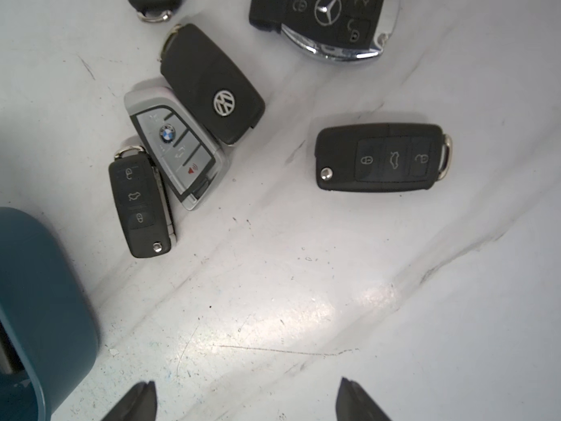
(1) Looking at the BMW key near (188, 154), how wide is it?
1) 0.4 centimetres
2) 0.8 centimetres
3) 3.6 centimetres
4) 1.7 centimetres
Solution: 3
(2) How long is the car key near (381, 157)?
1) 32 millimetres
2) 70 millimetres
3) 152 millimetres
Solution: 2
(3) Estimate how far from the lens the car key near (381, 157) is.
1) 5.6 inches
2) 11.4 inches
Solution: 1
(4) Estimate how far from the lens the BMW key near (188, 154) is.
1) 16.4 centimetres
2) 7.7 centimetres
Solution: 1
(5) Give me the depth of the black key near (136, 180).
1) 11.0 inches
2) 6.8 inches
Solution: 2
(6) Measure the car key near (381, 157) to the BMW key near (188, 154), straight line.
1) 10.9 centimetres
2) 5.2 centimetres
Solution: 1
